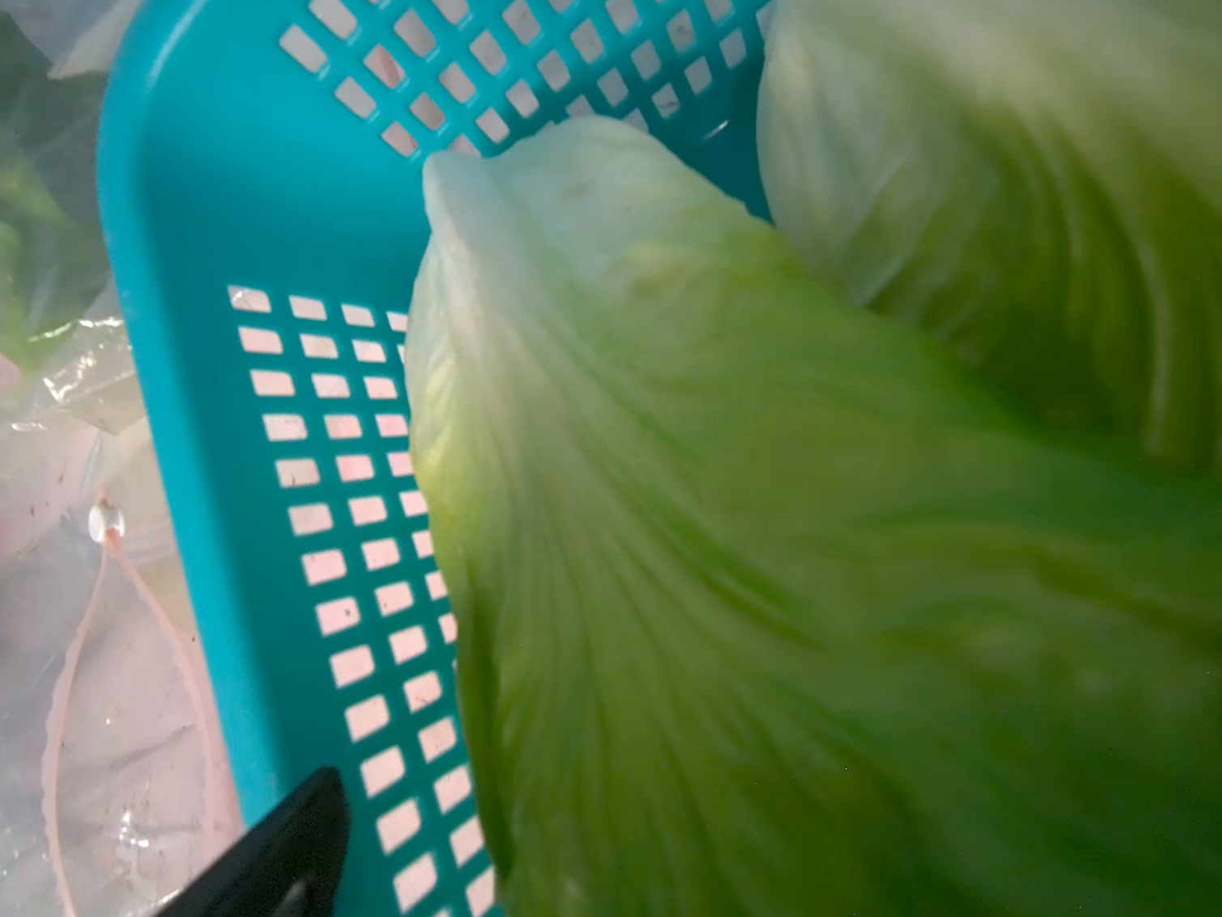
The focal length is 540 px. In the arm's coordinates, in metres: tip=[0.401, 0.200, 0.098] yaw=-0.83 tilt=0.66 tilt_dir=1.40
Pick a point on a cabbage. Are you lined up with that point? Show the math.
Cabbage: at (1066, 161)
Going straight down, the gripper lands at: (722, 659)
Error right in the image ~ 0.064 m
Error up in the image ~ 0.086 m
Image right, in the arm's axes = (cos(yaw), sin(yaw)) = (cos(-0.83), sin(-0.83)) = (0.675, -0.738)
Image up, in the arm's axes = (-sin(yaw), cos(yaw)) = (0.738, 0.675)
Move = error right * image right + error up * image up = 0.064 * (0.675, -0.738) + 0.086 * (0.738, 0.675) = (0.107, 0.011) m
New position = tip + move = (0.401, 0.200) + (0.107, 0.011) = (0.508, 0.211) m
Length of the move = sqrt(0.107**2 + 0.011**2) = 0.108 m
Lined up (within 0.02 m)? 0.108 >= 0.02, so no
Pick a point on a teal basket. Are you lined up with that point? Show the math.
Teal basket: at (291, 86)
Going straight down, the gripper lands at: (722, 659)
Error right in the image ~ -0.073 m
Error up in the image ~ 0.131 m
Image right, in the arm's axes = (cos(yaw), sin(yaw)) = (cos(-0.83), sin(-0.83)) = (0.675, -0.738)
Image up, in the arm's axes = (-sin(yaw), cos(yaw)) = (0.738, 0.675)
Move = error right * image right + error up * image up = -0.073 * (0.675, -0.738) + 0.131 * (0.738, 0.675) = (0.047, 0.142) m
New position = tip + move = (0.401, 0.200) + (0.047, 0.142) = (0.448, 0.342) m
Length of the move = sqrt(0.047**2 + 0.142**2) = 0.150 m
Lined up (within 0.02 m)? 0.150 >= 0.02, so no
